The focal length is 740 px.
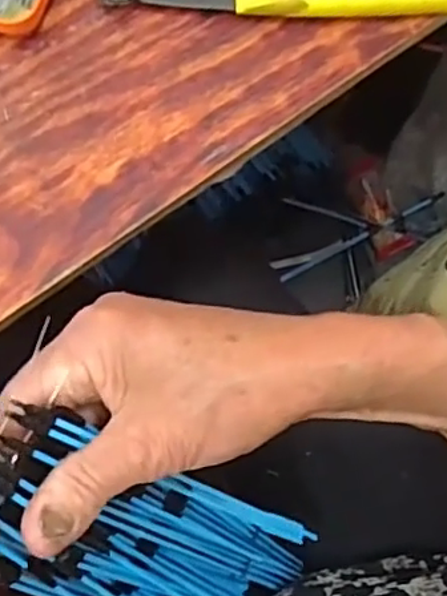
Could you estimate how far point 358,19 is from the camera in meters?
0.41

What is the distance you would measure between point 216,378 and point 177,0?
242 mm

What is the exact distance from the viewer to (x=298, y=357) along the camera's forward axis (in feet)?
0.86

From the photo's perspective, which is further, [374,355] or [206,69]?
[206,69]

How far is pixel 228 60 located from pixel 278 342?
203mm

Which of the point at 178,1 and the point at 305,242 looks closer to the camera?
the point at 178,1

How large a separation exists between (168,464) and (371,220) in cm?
96.7

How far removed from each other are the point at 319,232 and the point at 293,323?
2.992ft

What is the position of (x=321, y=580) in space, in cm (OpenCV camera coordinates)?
(6.2, 17.7, 45.1)

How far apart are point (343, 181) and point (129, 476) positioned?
991 millimetres

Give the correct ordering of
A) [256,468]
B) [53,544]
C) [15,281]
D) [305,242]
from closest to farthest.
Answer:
1. [53,544]
2. [15,281]
3. [256,468]
4. [305,242]

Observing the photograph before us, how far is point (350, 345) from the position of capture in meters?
0.26

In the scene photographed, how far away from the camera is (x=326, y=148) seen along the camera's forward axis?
3.750 ft

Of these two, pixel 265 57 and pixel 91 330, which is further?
pixel 265 57

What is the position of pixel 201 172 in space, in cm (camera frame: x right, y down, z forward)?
(-1.1, -6.4, 39.0)

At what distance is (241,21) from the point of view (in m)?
0.41

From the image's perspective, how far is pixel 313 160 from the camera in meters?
1.11

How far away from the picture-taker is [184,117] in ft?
1.31

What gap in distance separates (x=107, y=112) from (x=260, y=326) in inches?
7.18

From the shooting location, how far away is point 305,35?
41.4 cm

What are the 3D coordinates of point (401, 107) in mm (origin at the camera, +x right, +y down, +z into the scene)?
(268, -285, 1148)

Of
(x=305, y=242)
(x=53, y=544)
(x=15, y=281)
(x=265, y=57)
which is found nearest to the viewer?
(x=53, y=544)

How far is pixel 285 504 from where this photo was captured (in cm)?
55.7
